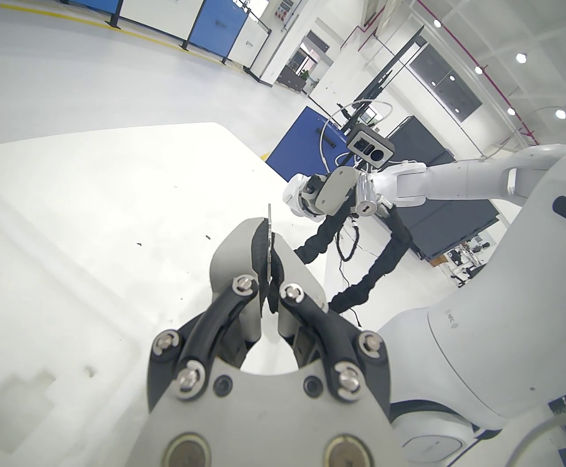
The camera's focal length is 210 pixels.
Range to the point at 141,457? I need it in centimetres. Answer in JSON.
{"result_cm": 4.4}
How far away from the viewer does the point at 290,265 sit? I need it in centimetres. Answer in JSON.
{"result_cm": 10.6}
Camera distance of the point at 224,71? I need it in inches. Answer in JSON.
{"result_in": 162.1}
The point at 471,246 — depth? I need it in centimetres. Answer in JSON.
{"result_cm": 538.9}
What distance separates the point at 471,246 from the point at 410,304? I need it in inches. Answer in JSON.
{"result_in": 184.2}
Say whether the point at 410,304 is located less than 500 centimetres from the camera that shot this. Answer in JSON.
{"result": true}
